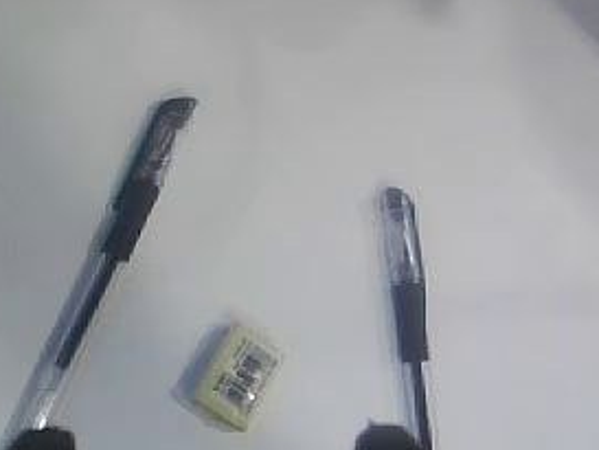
### How far is pixel (55, 189) from the eraser seen at (240, 376) (centimeters)?
9.1 cm

### I'd like the distance from the camera to the eraser seen at (240, 376). [centimeters]
37.1 cm

### Quick one: pixel (29, 277) or pixel (483, 126), which is farther out from the camera?
pixel (483, 126)

